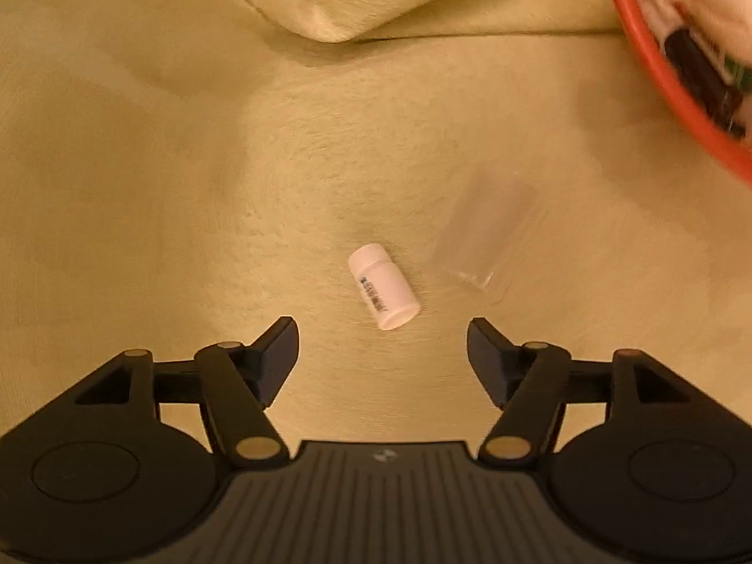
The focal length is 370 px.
[INFO] est. length of the small white pill bottle (centimeters): 5.1
[INFO] the small white pill bottle grip opening (centimeters): 2.7
